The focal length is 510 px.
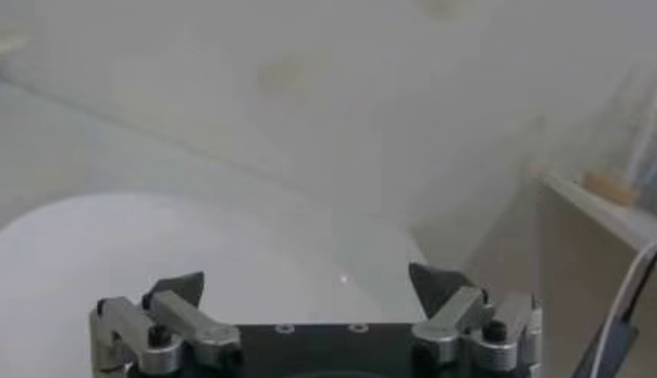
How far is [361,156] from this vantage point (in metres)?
0.725

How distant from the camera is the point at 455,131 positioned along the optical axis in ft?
2.376

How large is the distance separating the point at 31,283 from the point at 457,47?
572 millimetres

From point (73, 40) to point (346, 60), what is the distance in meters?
0.363

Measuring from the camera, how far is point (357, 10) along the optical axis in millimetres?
653

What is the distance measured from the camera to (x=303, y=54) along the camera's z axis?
66.8 cm

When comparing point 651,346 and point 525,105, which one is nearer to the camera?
point 525,105

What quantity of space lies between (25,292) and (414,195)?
0.547 meters

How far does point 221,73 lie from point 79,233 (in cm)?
34.2

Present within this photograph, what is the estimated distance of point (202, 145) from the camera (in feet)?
2.288

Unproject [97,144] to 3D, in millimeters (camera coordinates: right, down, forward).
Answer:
(-277, -53, 585)

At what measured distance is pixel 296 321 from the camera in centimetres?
42.1

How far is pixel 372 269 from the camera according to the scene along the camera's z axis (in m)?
0.590

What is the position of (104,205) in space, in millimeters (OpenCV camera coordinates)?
(-193, 15, 423)

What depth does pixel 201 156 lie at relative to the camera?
68.6 cm

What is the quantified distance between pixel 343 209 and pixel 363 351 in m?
0.575

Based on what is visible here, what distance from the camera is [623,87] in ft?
2.369

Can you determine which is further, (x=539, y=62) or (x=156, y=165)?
(x=539, y=62)

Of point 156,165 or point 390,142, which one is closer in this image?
point 156,165

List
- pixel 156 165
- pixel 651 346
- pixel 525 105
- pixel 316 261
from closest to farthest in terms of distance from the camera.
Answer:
1. pixel 316 261
2. pixel 156 165
3. pixel 525 105
4. pixel 651 346

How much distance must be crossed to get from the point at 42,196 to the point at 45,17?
1.031ft

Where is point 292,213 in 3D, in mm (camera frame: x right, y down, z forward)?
(-47, 30, 640)

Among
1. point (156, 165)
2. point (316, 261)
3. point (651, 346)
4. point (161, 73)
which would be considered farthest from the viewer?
point (651, 346)
